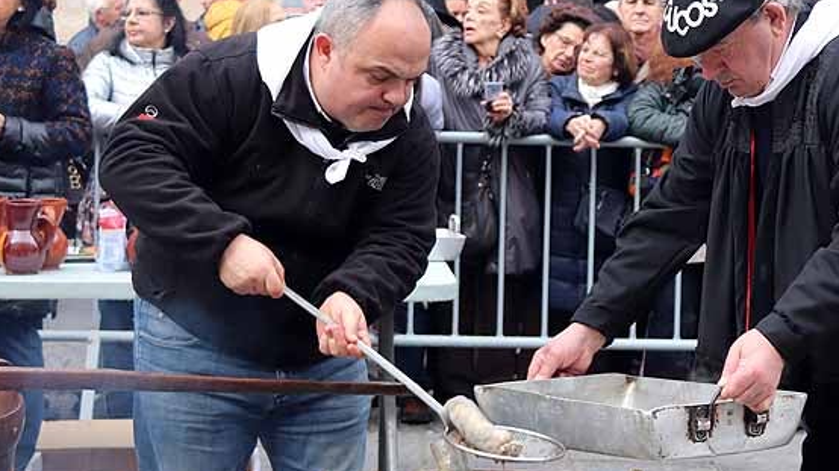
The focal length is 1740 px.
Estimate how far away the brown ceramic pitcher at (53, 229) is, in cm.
539.5
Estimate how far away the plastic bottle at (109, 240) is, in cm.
538.7
